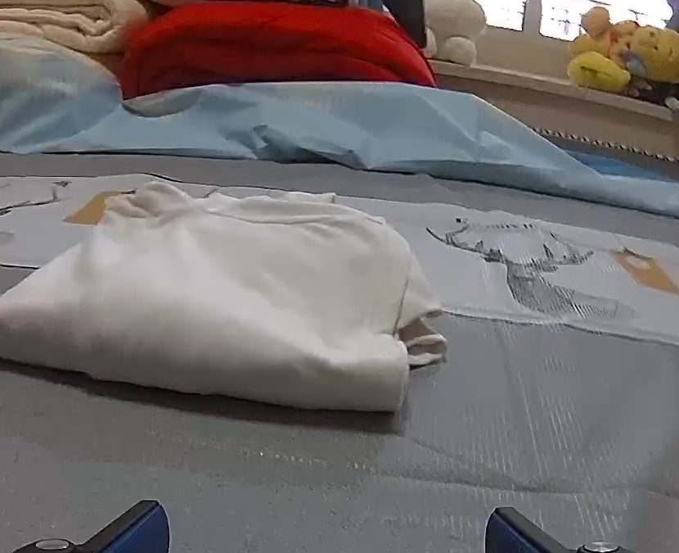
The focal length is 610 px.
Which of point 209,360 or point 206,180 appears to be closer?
point 209,360

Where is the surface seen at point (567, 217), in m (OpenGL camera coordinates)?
(0.302, 0.085, -0.781)

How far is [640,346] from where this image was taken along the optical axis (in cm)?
44.8

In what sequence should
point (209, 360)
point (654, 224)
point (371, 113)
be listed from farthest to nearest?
point (371, 113), point (654, 224), point (209, 360)

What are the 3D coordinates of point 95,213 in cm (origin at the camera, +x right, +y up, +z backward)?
(-27.6, 7.8, -66.1)

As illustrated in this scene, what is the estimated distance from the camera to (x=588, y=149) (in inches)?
51.65

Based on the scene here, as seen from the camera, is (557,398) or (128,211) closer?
(557,398)

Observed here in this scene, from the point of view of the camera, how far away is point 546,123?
1460 millimetres

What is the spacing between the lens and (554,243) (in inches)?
26.00

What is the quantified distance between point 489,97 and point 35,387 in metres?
1.365

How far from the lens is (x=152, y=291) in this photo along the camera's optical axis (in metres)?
0.345

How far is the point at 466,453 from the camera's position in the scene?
0.309 m

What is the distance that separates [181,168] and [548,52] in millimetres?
1677

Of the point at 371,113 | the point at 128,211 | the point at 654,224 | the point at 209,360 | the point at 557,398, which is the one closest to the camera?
the point at 209,360

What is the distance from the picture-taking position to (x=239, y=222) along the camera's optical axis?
0.463 metres

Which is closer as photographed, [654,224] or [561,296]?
[561,296]

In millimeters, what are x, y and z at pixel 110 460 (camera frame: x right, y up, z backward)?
(-115, -89, -282)

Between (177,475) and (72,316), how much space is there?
12.1 centimetres

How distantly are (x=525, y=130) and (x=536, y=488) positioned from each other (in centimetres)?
78.9

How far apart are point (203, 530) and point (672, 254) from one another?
2.215 ft

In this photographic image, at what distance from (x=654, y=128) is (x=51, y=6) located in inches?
55.88

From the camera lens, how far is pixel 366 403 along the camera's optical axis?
1.060 feet

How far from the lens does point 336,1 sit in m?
1.076
